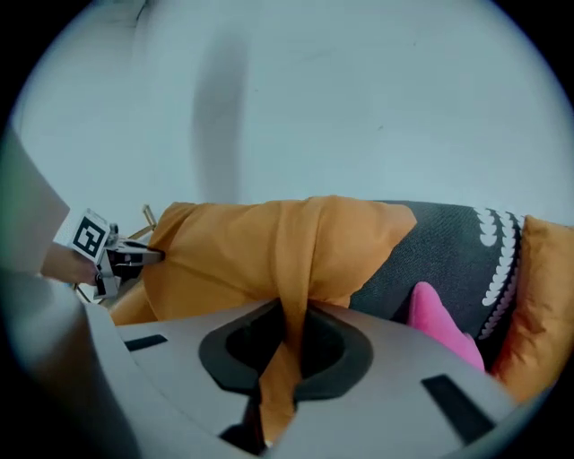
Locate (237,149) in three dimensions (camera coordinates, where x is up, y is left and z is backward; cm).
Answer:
(22.4, 14.3, -32.6)

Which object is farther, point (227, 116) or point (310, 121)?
point (227, 116)

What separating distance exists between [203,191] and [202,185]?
2.8 cm

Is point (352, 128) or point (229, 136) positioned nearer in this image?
point (352, 128)

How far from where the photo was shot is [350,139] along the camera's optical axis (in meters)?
0.205

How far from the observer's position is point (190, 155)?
42.9 centimetres

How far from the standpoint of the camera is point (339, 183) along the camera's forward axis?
25.6 centimetres

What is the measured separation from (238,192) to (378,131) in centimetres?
38.9

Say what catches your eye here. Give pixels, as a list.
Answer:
- orange pillow [539, 300]

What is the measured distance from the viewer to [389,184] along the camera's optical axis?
0.687 feet

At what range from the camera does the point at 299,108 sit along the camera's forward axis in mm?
212

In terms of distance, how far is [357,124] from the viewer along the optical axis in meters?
0.186

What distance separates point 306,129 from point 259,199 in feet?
0.713

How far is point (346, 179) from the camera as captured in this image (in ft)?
0.804

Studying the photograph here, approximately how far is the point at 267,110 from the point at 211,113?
21.5 centimetres

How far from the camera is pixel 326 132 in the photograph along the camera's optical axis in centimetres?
21.7

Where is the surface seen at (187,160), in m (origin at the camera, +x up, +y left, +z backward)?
(0.295, 0.423, -0.450)

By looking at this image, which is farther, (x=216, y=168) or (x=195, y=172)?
(x=195, y=172)
